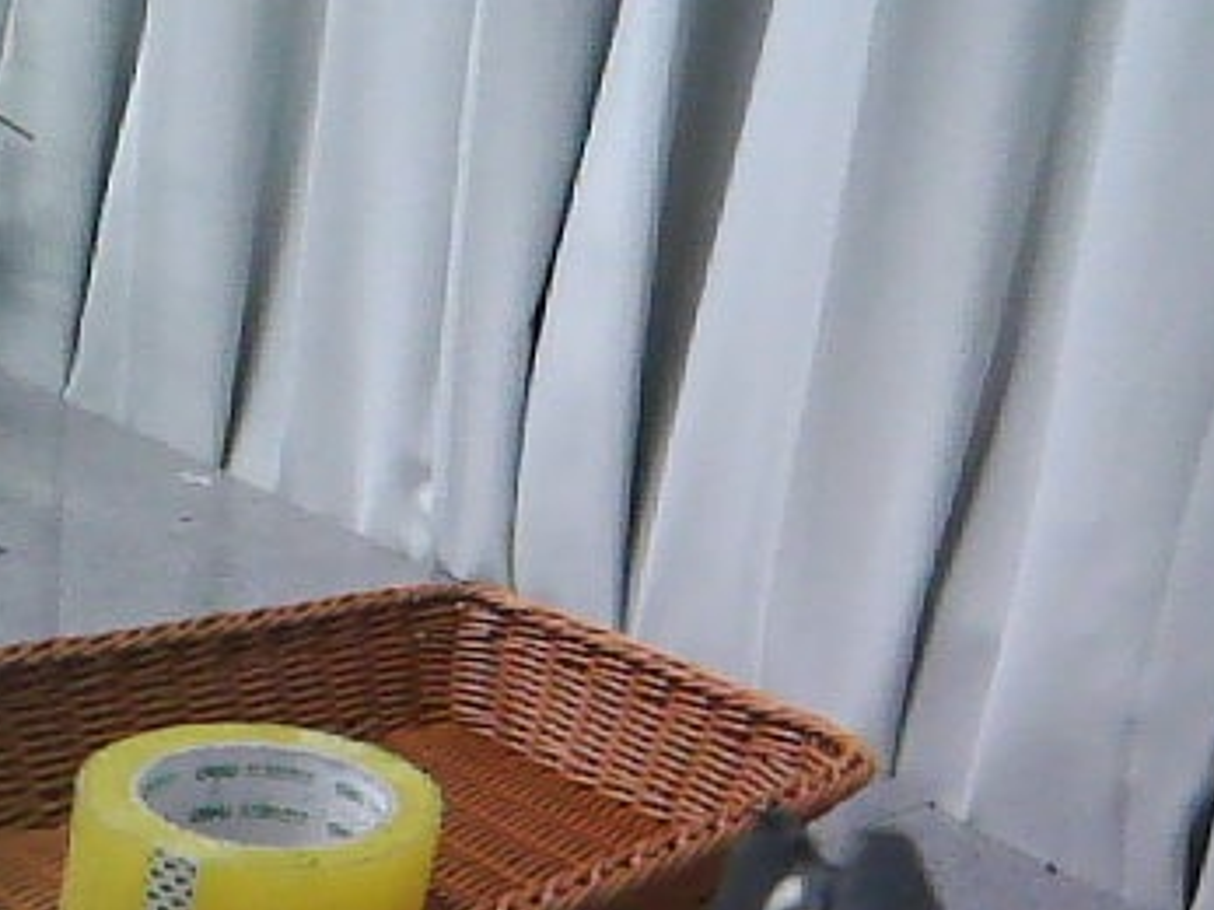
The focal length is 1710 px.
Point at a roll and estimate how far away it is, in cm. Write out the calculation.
Position in the image: (239, 855)
Edge pixels: (68, 864), (428, 864)
Size in pixels = 428 - 68 = 360 px
Actual size: about 10.1 cm
Distance = focal length * actual size / size in pixels = 1710 * 10.1 / 360 = 48.0 cm
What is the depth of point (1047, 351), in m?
0.772
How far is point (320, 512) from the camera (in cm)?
104.8
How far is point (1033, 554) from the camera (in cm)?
73.7
